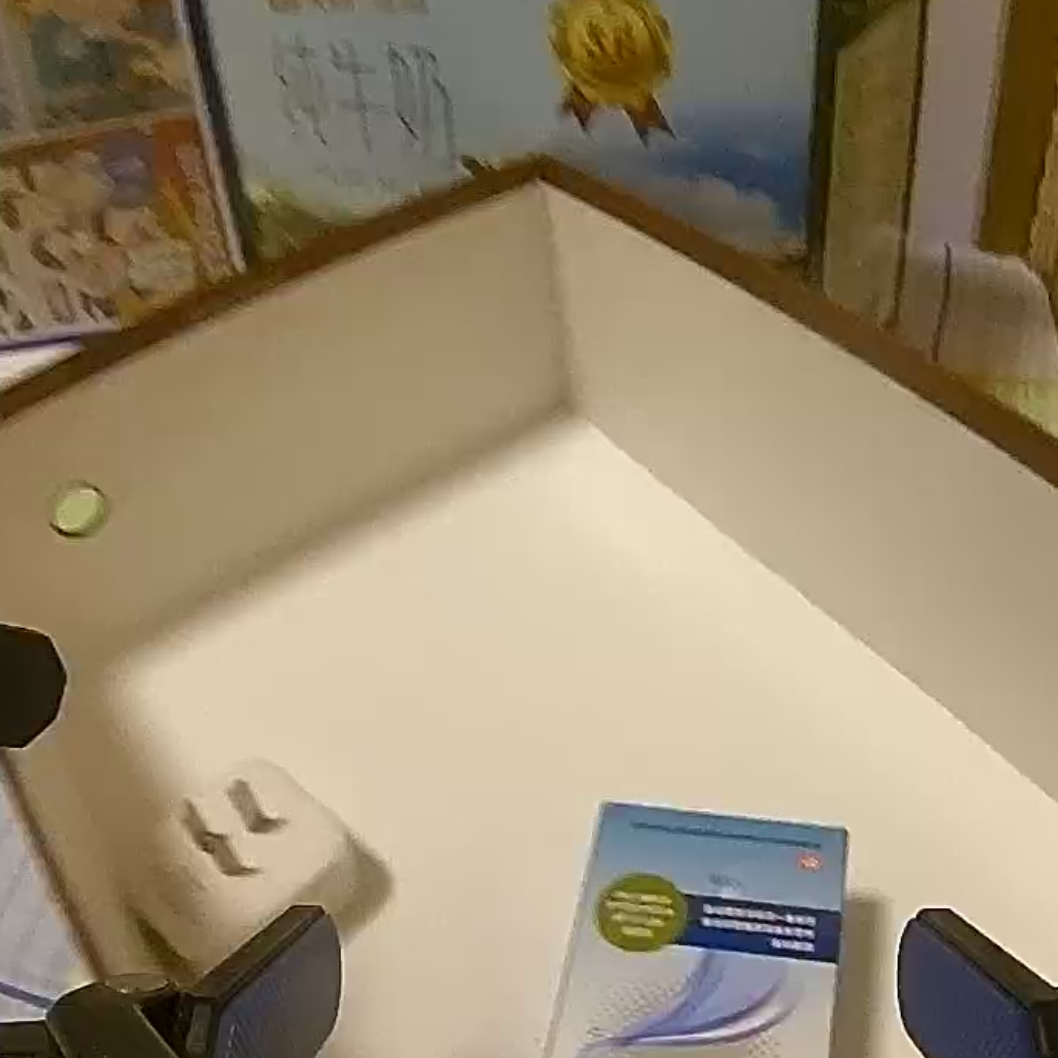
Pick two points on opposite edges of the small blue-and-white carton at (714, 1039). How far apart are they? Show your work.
Actual size ≈ 6.4 cm
Edges: (555, 1017), (832, 1056)
Size in the image = √((832 − 555)² + (1056 − 1017)²) = 280 px
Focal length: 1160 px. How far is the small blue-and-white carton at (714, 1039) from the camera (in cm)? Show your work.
Distance from the camera = focal length × actual size / size in the image = 1160 × 6.4 / 280 = 26.5 cm
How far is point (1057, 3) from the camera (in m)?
0.440
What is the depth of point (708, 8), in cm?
31.4
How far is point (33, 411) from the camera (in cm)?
31.8
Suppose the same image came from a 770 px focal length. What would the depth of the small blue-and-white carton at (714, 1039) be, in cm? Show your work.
Distance from the camera = focal length × actual size / size in the image = 770 × 6.4 / 280 = 17.6 cm
